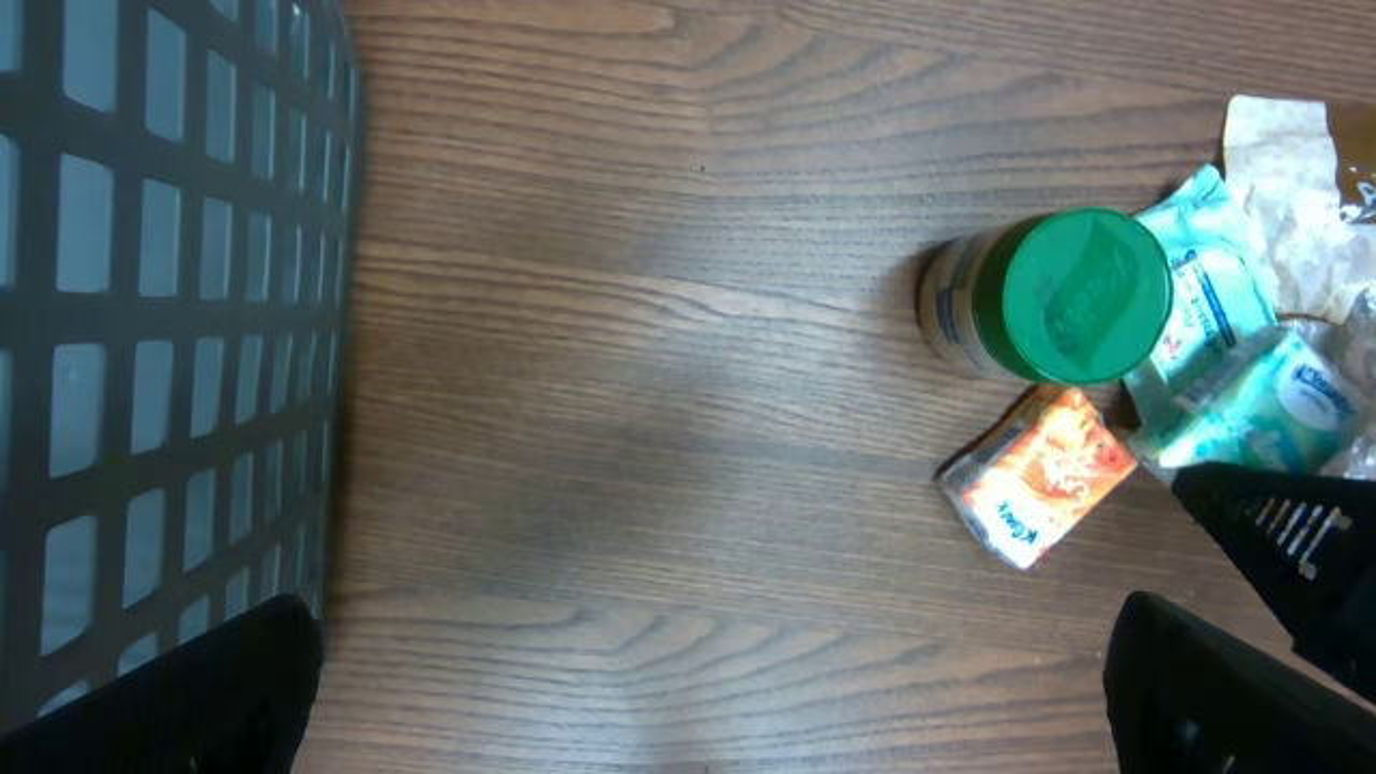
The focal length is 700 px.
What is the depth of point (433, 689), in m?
0.340
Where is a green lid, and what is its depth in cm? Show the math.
Pixel: (1071, 289)
Edge pixels: (1073, 211), (1073, 383)
Apparent span = 383 − 211 = 172 px
Physical span ≈ 5.9 cm
Depth = focal length × physical span ÷ apparent span = 700 × 5.9 ÷ 172 = 24.0 cm
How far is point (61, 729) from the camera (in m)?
0.062
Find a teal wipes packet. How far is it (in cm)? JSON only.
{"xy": [1200, 226], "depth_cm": 32.5}
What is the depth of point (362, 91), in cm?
29.5
